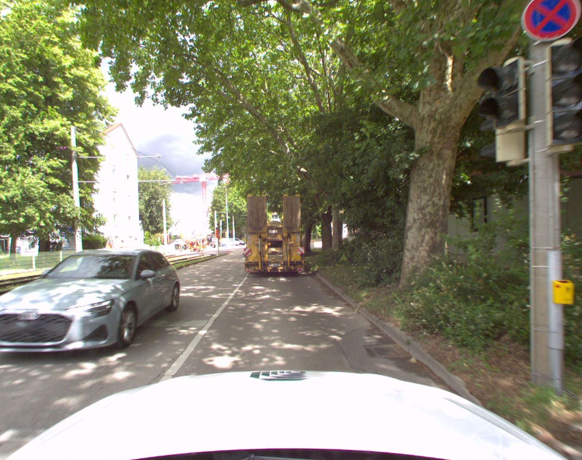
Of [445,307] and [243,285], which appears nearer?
[445,307]

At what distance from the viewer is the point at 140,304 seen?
5443mm

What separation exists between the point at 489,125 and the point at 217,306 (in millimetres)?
6405

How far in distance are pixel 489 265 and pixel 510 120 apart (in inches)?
86.5

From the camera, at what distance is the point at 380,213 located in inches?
353

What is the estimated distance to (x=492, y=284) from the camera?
4787mm

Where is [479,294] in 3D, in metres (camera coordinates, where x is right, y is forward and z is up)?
(2.58, 4.79, -0.88)

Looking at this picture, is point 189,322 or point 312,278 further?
point 312,278

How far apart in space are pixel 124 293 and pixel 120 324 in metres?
0.45

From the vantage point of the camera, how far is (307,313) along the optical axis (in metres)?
7.04

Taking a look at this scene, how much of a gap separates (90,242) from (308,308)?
30.8 metres

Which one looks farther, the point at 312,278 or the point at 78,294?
the point at 312,278

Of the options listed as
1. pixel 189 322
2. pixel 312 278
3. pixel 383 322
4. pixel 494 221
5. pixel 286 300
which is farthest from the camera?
pixel 494 221

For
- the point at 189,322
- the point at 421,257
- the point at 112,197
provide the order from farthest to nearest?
the point at 112,197 > the point at 421,257 > the point at 189,322

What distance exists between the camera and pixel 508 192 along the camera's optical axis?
7.86m

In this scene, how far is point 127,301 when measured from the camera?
501cm

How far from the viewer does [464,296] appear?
4.78 meters

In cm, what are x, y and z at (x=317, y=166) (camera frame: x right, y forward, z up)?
(75, 1010, 182)

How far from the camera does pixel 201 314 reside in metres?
7.01

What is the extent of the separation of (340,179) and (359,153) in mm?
1637

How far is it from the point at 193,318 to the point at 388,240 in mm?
4844

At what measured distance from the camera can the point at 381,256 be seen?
28.0 feet

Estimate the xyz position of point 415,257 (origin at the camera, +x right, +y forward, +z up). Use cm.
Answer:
(249, 698, -54)
